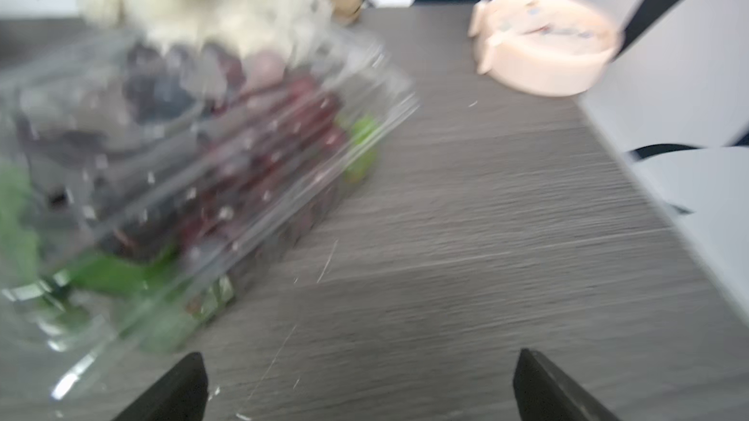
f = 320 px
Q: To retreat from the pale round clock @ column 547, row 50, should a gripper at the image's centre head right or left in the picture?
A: Left
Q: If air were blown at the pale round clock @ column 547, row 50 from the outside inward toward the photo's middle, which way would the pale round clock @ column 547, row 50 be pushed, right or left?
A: Left
